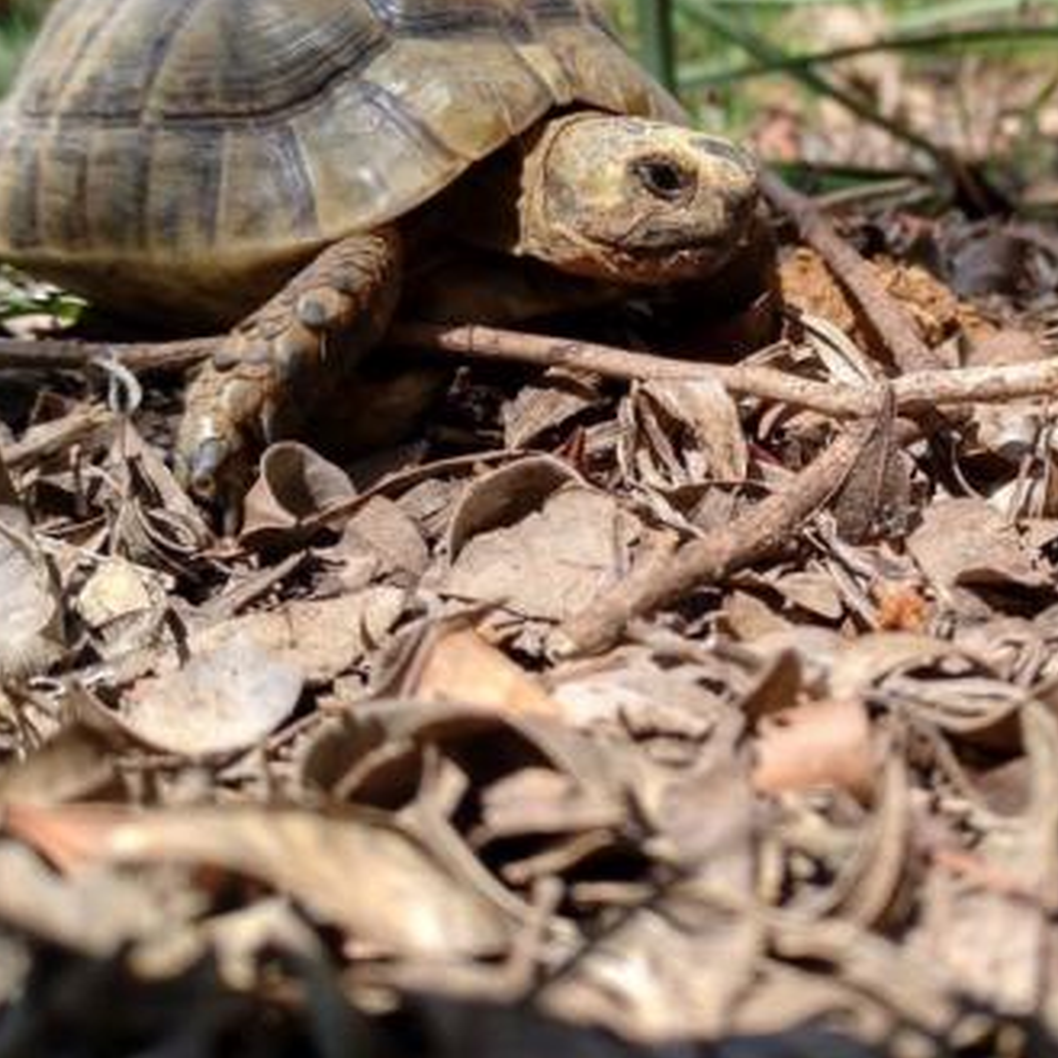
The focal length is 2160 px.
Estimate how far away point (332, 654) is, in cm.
32.5
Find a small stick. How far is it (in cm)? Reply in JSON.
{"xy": [580, 355], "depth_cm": 38.7}
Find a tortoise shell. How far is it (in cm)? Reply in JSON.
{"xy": [268, 94], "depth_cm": 41.2}
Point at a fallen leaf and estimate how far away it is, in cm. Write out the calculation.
Position in the image: (291, 863)
Opposite edges: (14, 805), (509, 927)
Span in pixels = sqrt((509 - 14)**2 + (927 - 805)**2) = 510 px
True span ~ 6.0 cm
Distance = focal length * true span / span in pixels = 2160 * 6.0 / 510 = 25.4 cm
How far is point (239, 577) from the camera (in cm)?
35.2
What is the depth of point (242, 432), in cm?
36.9
